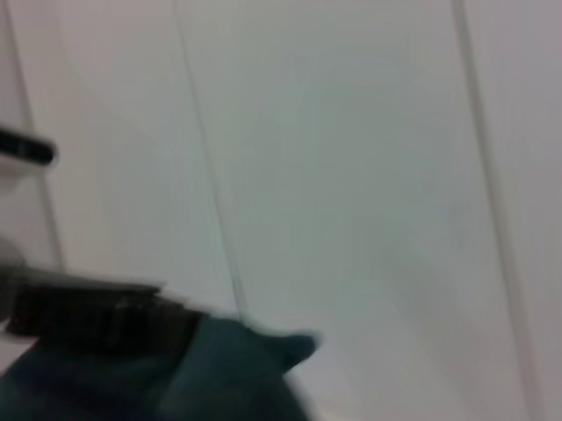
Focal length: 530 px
1. Guess how far pixel [479, 338] is from the lens.
About 42.6 cm.
2. Pixel [290, 176] vs pixel [467, 181]: is the first one farther from the camera?
Yes.
3. Give an estimate of the distance between pixel [320, 285] and pixel [479, 338].
About 17.2 cm.
4. Quick one: pixel [467, 271] or pixel [320, 285], which is farther out from the camera?
Pixel [320, 285].
5. Find the depth of pixel [290, 184].
About 55.4 cm.
